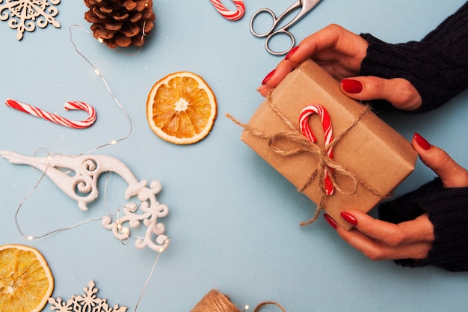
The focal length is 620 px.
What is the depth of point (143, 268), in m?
0.51
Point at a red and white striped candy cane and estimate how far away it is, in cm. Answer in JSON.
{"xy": [56, 117], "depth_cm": 51.2}
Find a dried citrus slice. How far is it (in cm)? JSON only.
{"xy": [181, 108], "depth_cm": 50.7}
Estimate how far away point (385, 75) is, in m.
0.47
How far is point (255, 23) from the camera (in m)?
0.52
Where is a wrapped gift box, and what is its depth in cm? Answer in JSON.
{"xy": [351, 150], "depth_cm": 43.7}
